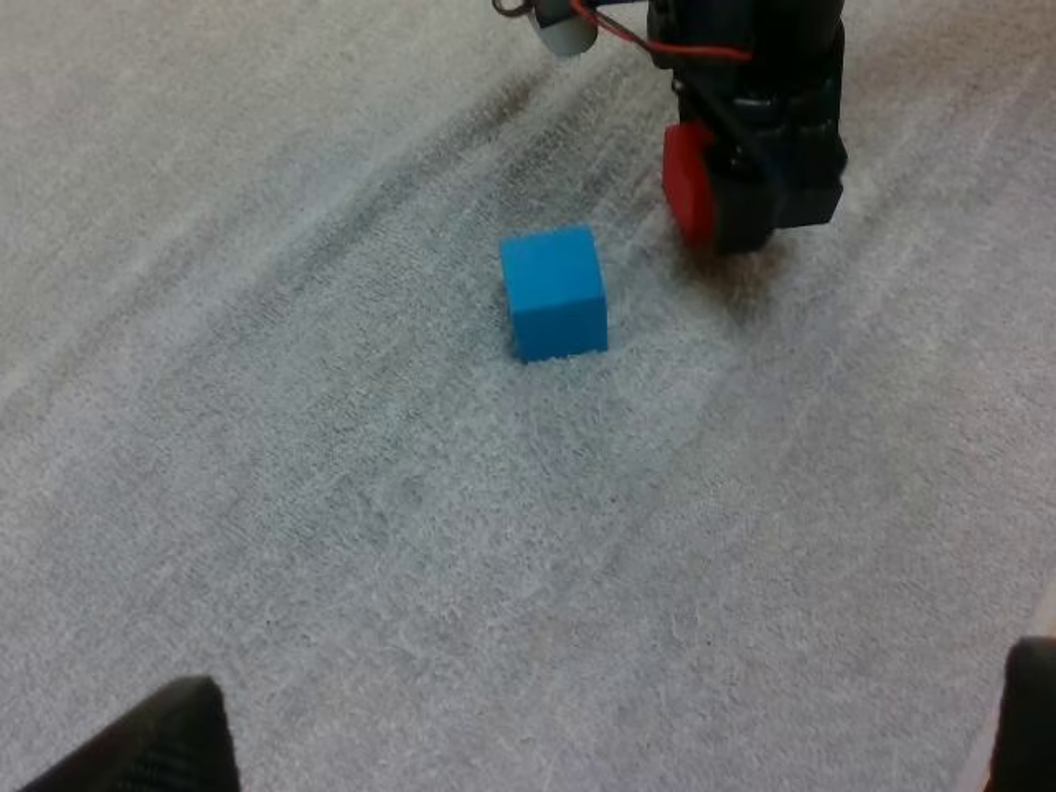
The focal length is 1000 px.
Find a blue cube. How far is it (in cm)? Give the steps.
Position in the image: (551, 271)
Opposite edges: (546, 234), (565, 354)
Size in the image = √((565 - 546)² + (354 - 234)²) = 121 px
True size ≈ 4.9 cm
Distance = focal length × true size / size in the image = 1000 × 4.9 / 121 = 40.5 cm
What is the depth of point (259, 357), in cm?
42.5
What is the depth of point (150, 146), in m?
0.481
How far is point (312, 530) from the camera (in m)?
0.388
